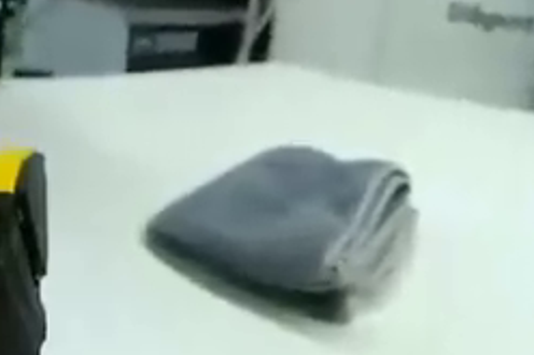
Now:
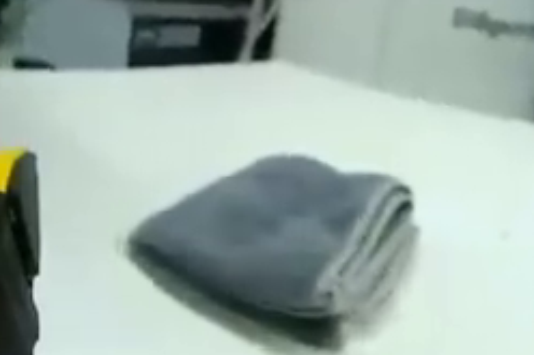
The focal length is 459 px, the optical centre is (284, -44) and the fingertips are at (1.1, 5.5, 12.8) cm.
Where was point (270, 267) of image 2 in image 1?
[280, 248]
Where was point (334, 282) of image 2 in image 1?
[339, 258]
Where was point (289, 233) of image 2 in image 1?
[297, 216]
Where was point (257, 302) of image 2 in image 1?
[268, 281]
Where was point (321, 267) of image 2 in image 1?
[327, 245]
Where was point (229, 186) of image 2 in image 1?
[239, 175]
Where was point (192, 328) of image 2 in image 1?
[208, 308]
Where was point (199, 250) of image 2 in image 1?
[213, 235]
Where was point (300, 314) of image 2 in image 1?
[308, 289]
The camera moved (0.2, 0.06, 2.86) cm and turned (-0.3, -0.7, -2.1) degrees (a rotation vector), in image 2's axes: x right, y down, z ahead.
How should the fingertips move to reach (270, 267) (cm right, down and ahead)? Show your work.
In image 1: (280, 248)
Lens distortion: too large to triangulate
Depth by eye ~ 23.5 cm
Right of the camera ~ -0.9 cm
Down from the camera ~ 19.2 cm
From the fingertips = (right, down, depth) - fingertips = (-0.9, 19.2, 23.5) - (1.1, 5.5, 12.8) = (-2.0, 13.7, 10.7) cm
Between the fingers? no
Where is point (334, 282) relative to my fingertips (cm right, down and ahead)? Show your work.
In image 1: (339, 258)
Lens distortion: too large to triangulate
Depth by eye ~ 22.2 cm
Right of the camera ~ 3.0 cm
Down from the camera ~ 19.5 cm
From the fingertips = (right, down, depth) - fingertips = (3.0, 19.5, 22.2) - (1.1, 5.5, 12.8) = (1.9, 14.0, 9.4) cm
Between the fingers? no
